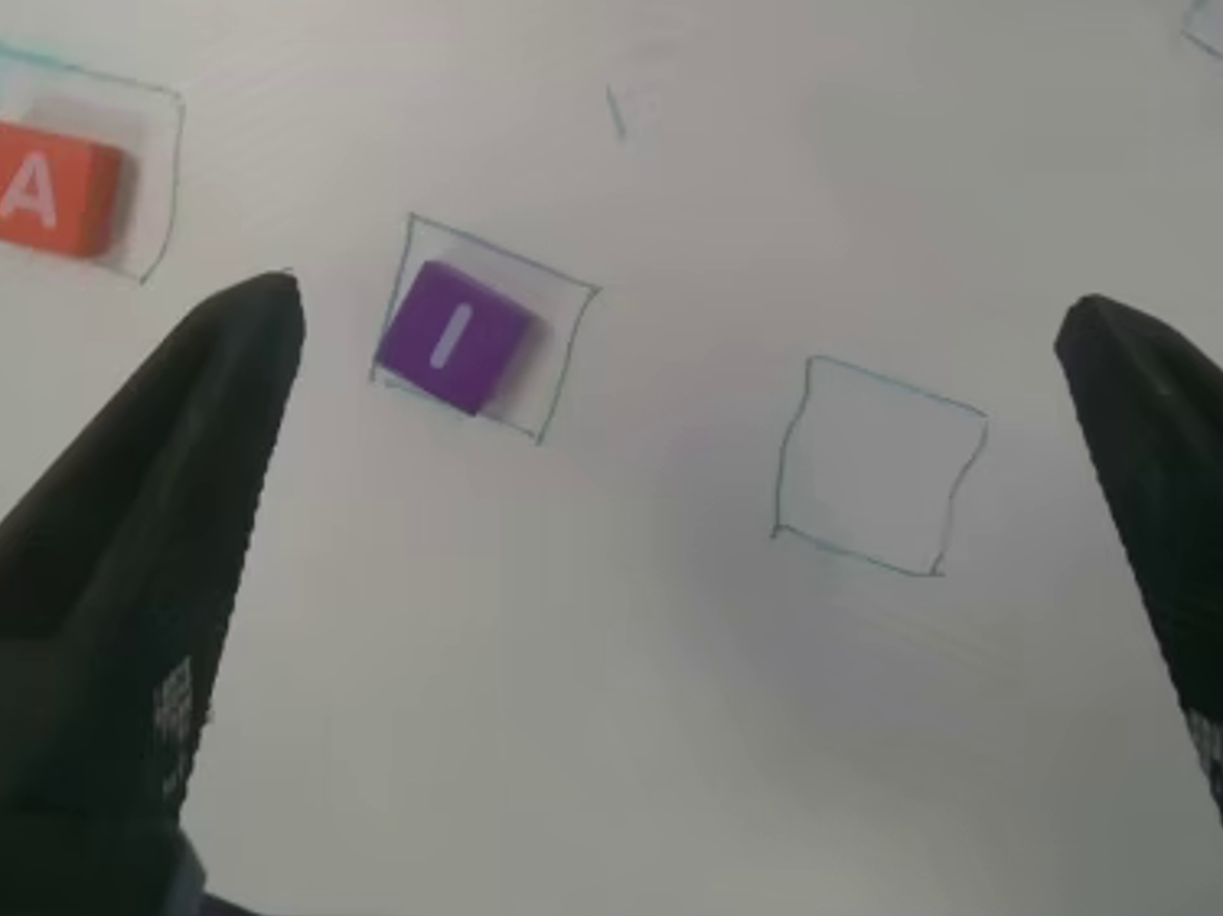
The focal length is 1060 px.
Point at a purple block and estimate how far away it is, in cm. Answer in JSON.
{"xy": [458, 334], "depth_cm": 26.6}
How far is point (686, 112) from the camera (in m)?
0.273
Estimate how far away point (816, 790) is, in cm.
29.2
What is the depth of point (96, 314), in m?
0.285
